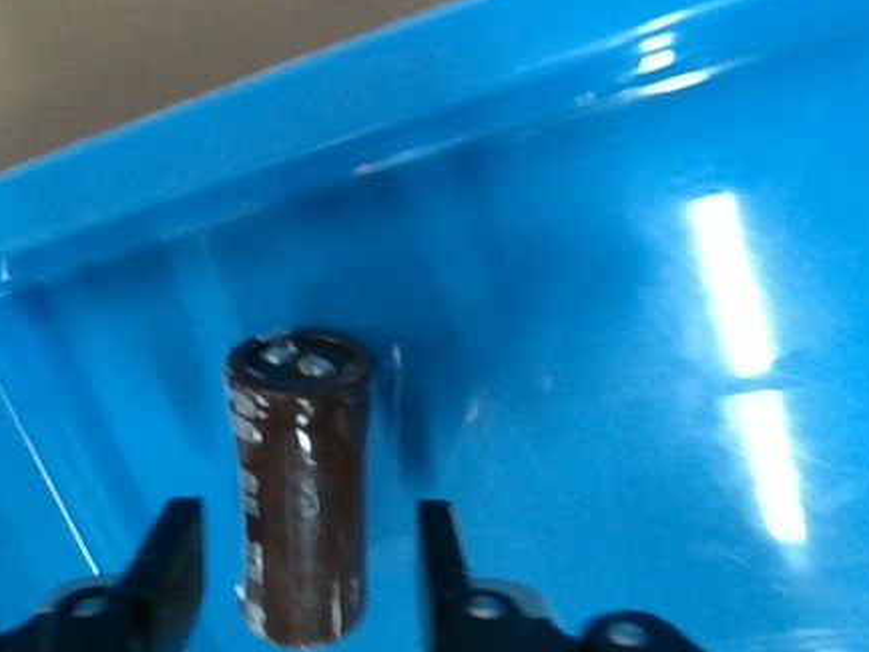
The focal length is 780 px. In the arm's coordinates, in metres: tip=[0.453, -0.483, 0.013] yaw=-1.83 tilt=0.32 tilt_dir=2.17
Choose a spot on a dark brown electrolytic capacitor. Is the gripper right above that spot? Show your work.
Dark brown electrolytic capacitor: pixel (302, 488)
Spot straight below the gripper: (306, 569)
Gap right in the picture ≈ 0.002 m
Gap up in the picture ≈ 0.024 m
Picture right, in the arm's axes = (cos(yaw), sin(yaw)) = (cos(-1.83), sin(-1.83)) = (-0.256, -0.967)
Picture up, in the arm's axes = (-sin(yaw), cos(yaw)) = (0.967, -0.256)
Move = gap right × picture right + gap up × picture up = 0.002 × (-0.256, -0.967) + 0.024 × (0.967, -0.256) = (0.023, -0.008) m
Target = tip + move = (0.453, -0.483) + (0.023, -0.008) = (0.476, -0.491) m
Distance to move = √(0.023² + (-0.008)²) = 0.024 m
Lined up (within 0.02 m)? 0.024 ≥ 0.02, so no
